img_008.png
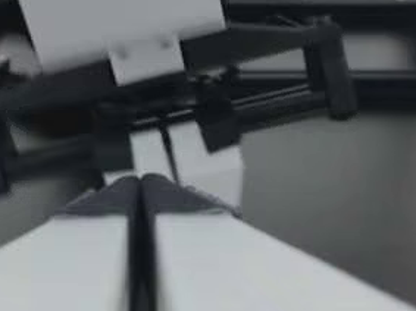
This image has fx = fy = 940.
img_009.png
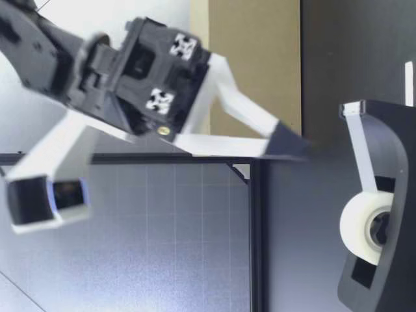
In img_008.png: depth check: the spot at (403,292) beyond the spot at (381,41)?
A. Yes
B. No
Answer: B
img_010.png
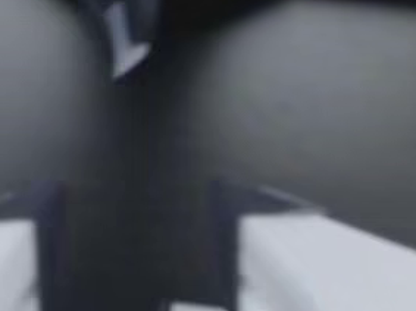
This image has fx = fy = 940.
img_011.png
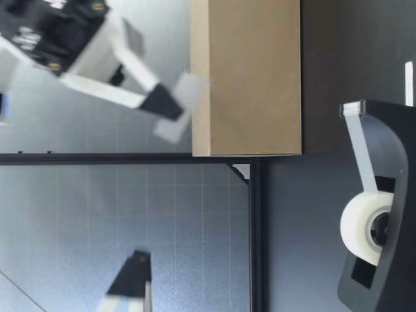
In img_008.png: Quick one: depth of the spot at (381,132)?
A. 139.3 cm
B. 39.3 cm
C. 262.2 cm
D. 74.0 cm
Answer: D
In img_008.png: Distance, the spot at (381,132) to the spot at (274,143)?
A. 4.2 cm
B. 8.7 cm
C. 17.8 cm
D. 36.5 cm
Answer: B
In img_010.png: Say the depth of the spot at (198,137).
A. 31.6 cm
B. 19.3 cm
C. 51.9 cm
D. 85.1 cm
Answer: C
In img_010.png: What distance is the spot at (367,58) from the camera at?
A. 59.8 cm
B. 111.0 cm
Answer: A
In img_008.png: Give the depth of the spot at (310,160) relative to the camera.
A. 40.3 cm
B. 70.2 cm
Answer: B
